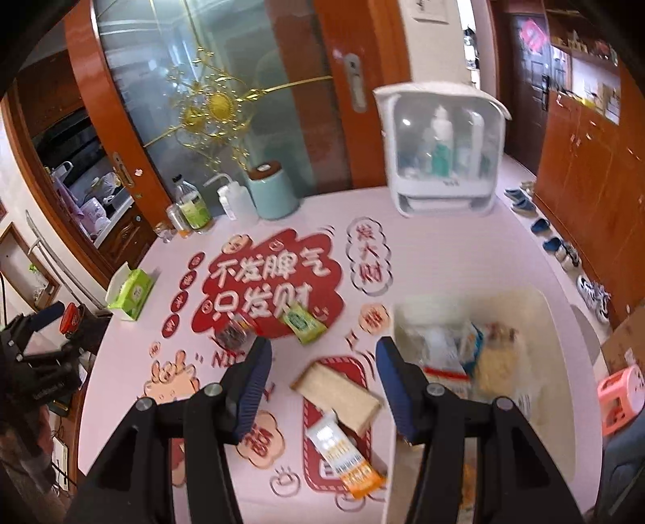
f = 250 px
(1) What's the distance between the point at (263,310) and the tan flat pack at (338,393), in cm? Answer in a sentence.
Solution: The Euclidean distance from the point at (263,310) to the tan flat pack at (338,393) measures 21.4 centimeters.
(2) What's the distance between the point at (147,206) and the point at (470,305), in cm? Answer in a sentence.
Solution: The Euclidean distance from the point at (147,206) to the point at (470,305) measures 98.6 centimeters.
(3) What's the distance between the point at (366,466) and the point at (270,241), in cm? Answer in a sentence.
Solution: The Euclidean distance from the point at (366,466) to the point at (270,241) measures 50.5 centimeters.
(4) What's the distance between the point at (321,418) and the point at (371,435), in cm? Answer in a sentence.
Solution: The Euclidean distance from the point at (321,418) to the point at (371,435) measures 7.4 centimeters.
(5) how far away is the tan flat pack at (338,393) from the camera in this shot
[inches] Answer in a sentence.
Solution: In camera coordinates, the tan flat pack at (338,393) has a depth of 12.3 inches.
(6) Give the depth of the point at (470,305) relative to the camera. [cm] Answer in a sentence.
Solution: From the viewpoint of this photo, the point at (470,305) is 29.7 centimeters away.
